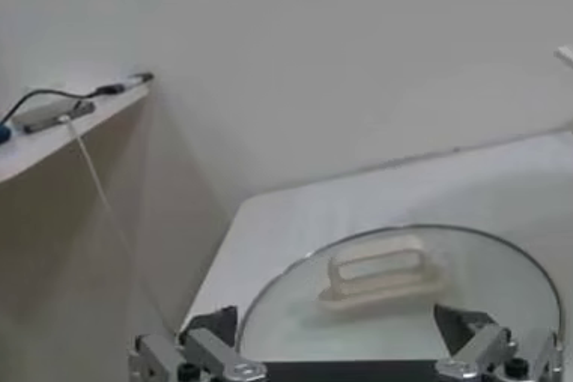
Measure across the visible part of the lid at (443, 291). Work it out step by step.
Physical span ≈ 27.9 cm
Edges: (260, 295), (556, 290)
Span in pixels = √((556 − 260)² + (295 − 290)²) = 296 px
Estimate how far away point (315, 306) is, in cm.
47.9
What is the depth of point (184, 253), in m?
0.851
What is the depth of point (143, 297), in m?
0.902
